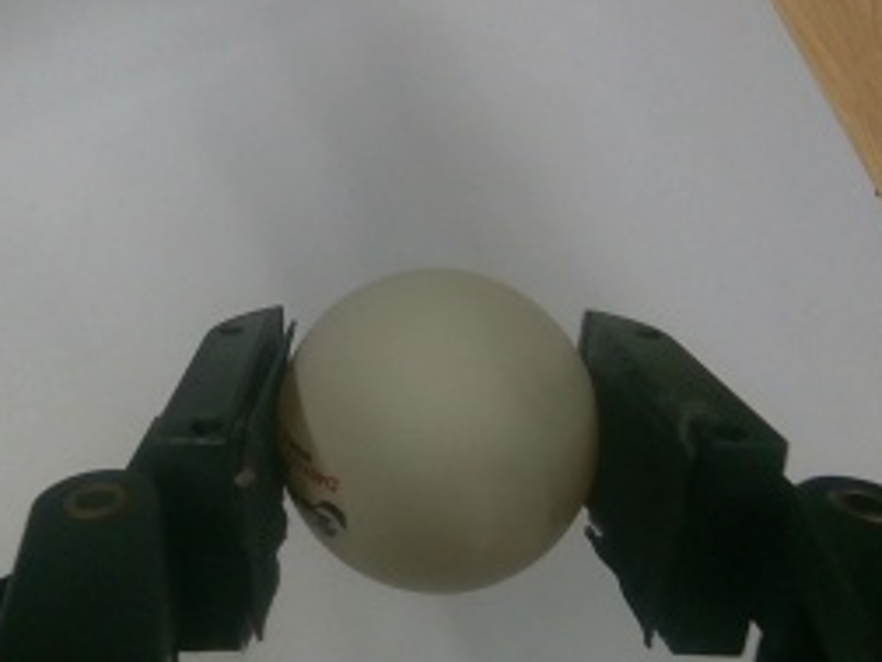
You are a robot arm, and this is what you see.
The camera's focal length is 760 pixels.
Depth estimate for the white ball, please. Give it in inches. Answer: About 3.3 inches
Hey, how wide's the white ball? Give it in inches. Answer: About 1.5 inches
